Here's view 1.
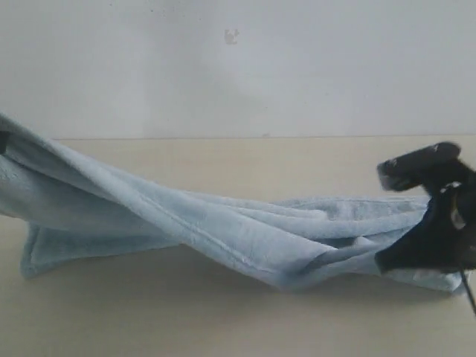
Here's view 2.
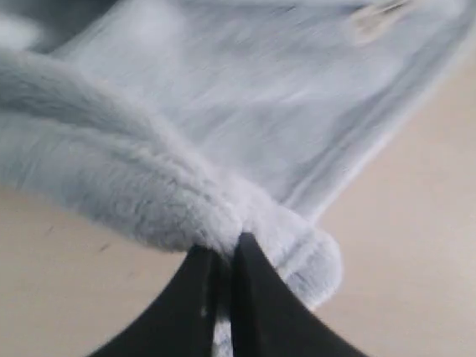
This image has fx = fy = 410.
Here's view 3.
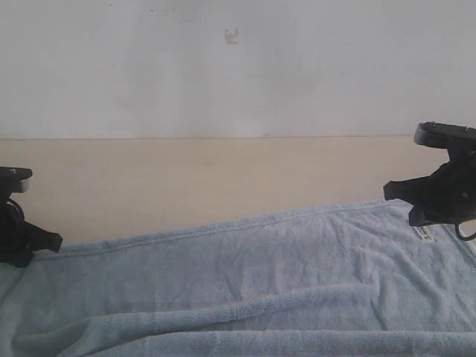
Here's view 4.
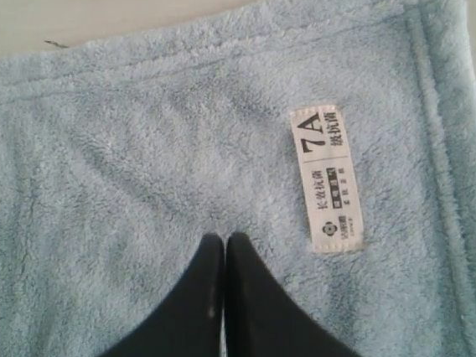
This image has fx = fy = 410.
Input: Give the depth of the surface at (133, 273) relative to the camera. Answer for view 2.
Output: I'd say 21.4 cm.
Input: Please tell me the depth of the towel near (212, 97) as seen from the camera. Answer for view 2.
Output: Depth: 22.5 cm.
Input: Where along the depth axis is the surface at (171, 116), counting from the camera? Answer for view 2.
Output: It's 21.7 cm away.
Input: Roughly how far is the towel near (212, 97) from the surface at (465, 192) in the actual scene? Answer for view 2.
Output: Around 17.4 cm, point to point.
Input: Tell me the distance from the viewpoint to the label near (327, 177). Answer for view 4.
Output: I'd say 16.8 cm.
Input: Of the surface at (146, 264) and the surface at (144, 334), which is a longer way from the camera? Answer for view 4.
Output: It's the surface at (146, 264).
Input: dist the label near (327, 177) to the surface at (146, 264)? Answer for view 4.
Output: I get 8.5 cm.
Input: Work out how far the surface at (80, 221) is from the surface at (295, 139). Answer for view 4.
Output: That's roughly 10.2 cm.
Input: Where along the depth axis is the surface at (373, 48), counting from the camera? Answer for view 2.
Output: The camera is 25.0 cm from the surface at (373, 48).
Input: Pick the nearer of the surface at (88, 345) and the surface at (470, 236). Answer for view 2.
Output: The surface at (88, 345) sits closer.
